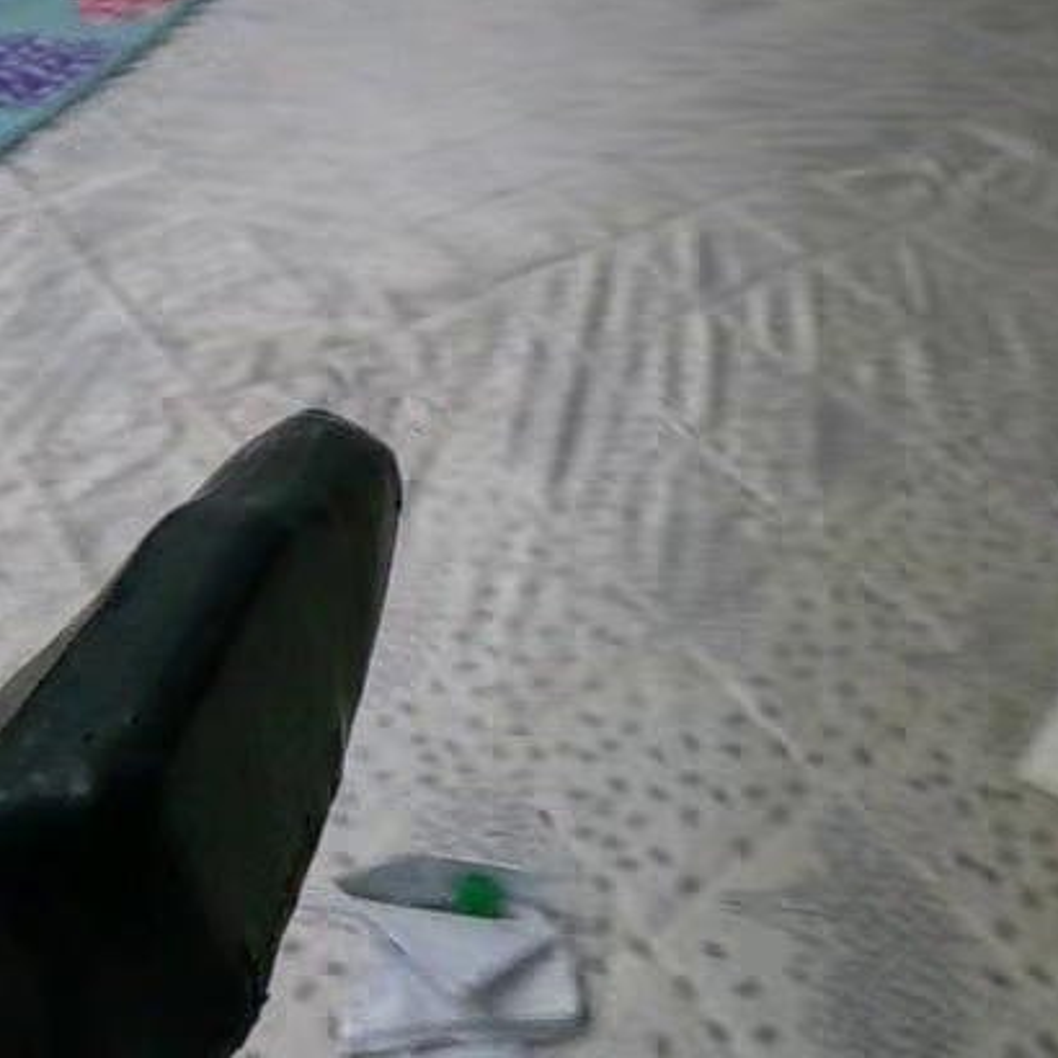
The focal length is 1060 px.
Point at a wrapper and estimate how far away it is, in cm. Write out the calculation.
Position in the image: (460, 961)
Endpoints: (349, 956), (576, 956)
Apparent span = 576 - 349 = 227 px
Real span ≈ 8.5 cm
Distance = focal length × real span / apparent span = 1060 × 8.5 / 227 = 39.7 cm
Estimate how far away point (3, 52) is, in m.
0.936
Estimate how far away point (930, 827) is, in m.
0.436
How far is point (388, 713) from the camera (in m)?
0.465
